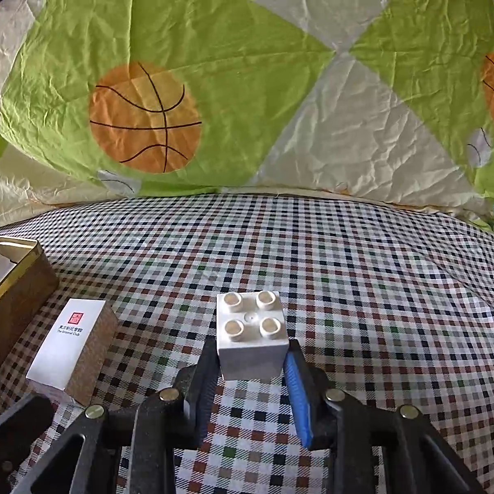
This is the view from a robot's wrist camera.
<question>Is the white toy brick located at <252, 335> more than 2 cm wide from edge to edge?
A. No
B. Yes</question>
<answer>B</answer>
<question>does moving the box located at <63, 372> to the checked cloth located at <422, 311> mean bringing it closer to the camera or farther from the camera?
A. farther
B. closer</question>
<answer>A</answer>
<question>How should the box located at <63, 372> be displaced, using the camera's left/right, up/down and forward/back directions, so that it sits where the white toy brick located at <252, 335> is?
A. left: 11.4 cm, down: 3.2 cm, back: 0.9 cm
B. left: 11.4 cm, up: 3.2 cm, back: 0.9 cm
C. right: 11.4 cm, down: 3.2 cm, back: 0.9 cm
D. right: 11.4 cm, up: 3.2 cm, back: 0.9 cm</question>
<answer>D</answer>
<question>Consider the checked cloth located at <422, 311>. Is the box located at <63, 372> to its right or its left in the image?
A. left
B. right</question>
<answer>A</answer>
